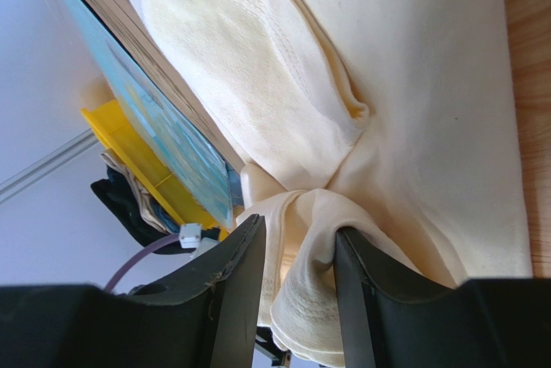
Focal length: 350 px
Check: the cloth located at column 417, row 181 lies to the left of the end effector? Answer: no
